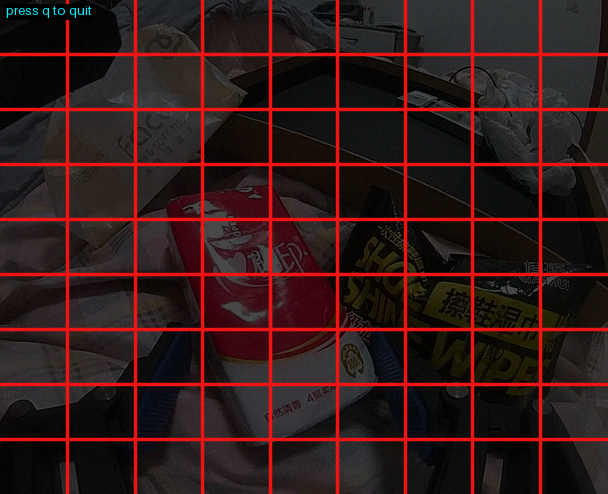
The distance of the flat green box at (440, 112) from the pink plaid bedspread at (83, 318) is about 11.8 inches.
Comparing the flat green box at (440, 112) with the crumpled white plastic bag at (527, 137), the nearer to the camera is the crumpled white plastic bag.
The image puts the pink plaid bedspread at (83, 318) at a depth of 4.3 inches.
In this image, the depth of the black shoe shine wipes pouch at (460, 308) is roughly 3.5 inches.
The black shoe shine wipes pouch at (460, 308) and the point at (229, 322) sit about 2.8 inches from each other.
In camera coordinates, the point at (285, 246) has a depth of 4.4 inches.
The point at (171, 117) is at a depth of 5.8 inches.
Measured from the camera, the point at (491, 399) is 3.3 inches away.
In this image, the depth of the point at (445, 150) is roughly 8.8 inches.
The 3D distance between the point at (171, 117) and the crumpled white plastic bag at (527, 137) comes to 9.9 inches.
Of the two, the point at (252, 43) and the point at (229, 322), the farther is the point at (252, 43).
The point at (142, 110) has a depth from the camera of 5.4 inches.
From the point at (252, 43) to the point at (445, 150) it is 19.4 inches.
